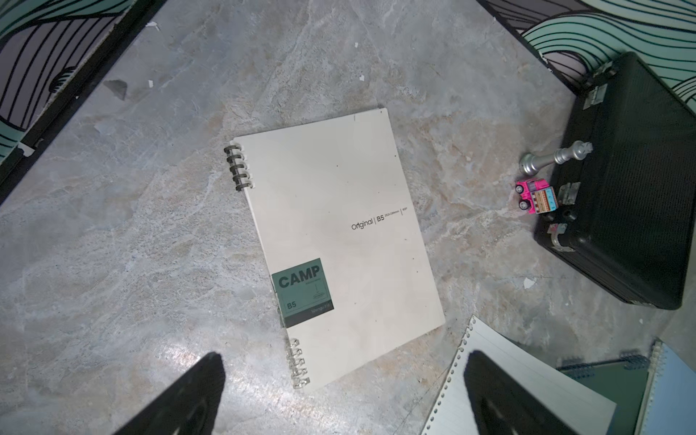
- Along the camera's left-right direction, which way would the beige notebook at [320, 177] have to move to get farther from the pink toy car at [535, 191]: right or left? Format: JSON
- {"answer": "left"}
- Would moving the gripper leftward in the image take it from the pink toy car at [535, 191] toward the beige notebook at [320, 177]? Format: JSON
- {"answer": "yes"}
